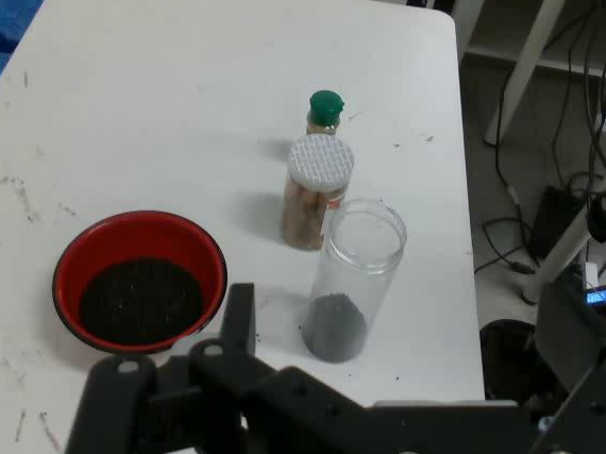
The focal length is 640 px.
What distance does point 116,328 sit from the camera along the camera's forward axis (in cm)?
58.2

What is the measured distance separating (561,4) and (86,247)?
1112 millimetres

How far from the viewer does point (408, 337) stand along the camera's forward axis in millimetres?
652

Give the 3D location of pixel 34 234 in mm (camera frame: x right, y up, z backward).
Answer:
(-283, -8, -679)

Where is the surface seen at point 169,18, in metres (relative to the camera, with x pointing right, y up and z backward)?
(-0.189, 0.297, -0.916)

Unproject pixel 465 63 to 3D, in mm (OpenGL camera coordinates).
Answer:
(452, 458, -1815)

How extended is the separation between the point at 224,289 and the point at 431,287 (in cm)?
23.1

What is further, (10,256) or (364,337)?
(10,256)

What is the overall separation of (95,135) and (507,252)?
3.203 feet

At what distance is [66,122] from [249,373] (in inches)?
28.42

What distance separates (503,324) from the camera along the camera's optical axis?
1.24 meters

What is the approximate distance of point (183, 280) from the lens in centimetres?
63.8

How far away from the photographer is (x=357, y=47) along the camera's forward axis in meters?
0.92

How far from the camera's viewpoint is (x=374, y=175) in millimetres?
779

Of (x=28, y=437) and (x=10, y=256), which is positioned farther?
(x=10, y=256)

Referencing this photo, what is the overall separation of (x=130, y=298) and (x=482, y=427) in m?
0.53

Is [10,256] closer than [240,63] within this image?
Yes

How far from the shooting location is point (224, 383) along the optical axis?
0.416ft

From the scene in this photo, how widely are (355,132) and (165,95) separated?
0.815 ft

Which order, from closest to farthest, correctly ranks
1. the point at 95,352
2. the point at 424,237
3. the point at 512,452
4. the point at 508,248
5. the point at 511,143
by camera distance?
the point at 512,452, the point at 95,352, the point at 424,237, the point at 508,248, the point at 511,143

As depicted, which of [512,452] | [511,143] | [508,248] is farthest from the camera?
[511,143]

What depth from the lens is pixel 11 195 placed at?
0.71 meters

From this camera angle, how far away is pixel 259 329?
641mm
